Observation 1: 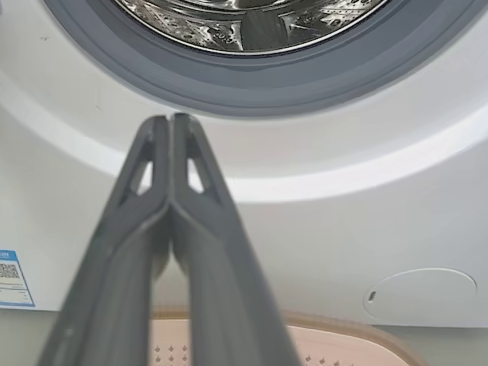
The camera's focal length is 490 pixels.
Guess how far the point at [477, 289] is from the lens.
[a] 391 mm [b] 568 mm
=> b
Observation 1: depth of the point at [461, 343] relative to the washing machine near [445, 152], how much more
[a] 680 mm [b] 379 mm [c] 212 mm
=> c
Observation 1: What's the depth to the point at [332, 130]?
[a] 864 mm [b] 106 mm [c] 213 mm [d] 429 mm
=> d
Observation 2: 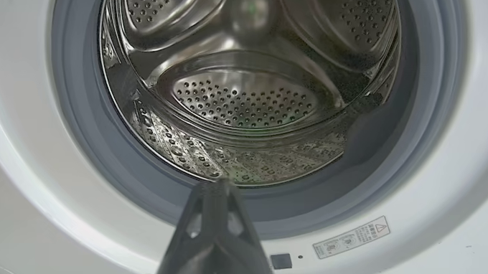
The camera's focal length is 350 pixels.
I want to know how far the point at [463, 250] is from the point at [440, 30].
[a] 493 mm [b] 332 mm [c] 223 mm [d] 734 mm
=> c
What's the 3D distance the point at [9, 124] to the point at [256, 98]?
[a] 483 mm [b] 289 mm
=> a
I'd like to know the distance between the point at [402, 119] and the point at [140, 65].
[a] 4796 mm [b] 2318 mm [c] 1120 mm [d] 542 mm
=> d
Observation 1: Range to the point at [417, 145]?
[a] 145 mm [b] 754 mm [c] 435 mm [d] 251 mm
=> c
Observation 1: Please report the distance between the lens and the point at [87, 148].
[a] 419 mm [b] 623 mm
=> a
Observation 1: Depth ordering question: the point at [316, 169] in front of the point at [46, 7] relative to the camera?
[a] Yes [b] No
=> b
